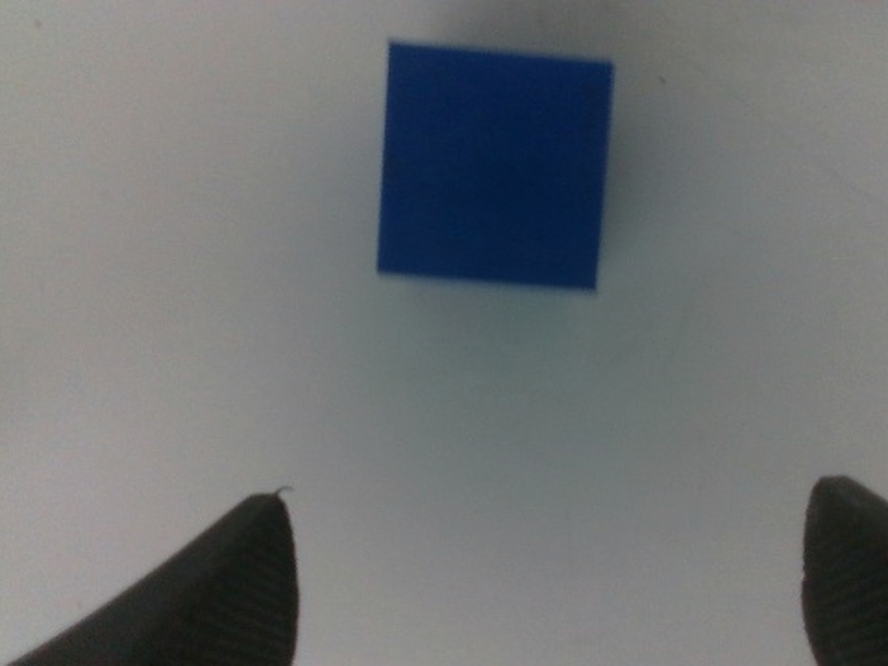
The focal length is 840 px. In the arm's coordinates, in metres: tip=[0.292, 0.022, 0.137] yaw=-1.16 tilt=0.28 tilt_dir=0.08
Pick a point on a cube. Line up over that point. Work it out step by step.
Cube: at (498, 163)
Going straight down, the gripper lands at: (498, 399)
Error right in the picture ≈ -0.001 m
Error up in the picture ≈ 0.061 m
Picture right, in the arm's axes = (cos(yaw), sin(yaw)) = (cos(-1.16), sin(-1.16)) = (0.399, -0.917)
Picture up, in the arm's axes = (-sin(yaw), cos(yaw)) = (0.917, 0.399)
Move = error right · picture right + error up · picture up = -0.001 · (0.399, -0.917) + 0.061 · (0.917, 0.399) = (0.056, 0.025) m
Target = tip + move = (0.292, 0.022) + (0.056, 0.025) = (0.348, 0.047) m
Length of the move = √(0.056² + 0.025²) = 0.061 m
Lined up to begin with (within 0.02 m)? 0.061 ≥ 0.02, so no
